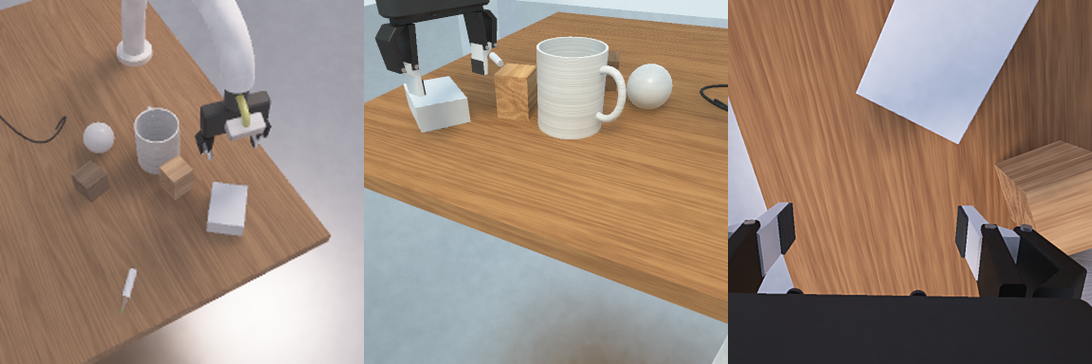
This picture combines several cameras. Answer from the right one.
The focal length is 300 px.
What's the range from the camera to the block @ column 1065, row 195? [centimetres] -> Around 17.5 centimetres.
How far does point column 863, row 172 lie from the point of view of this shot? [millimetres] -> Around 238 millimetres.
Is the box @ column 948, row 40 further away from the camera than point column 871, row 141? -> No.
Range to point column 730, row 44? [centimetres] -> Around 21.0 centimetres.
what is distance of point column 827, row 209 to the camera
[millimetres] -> Around 248 millimetres.
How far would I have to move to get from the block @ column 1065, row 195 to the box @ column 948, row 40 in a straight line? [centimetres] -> Around 11.0 centimetres.
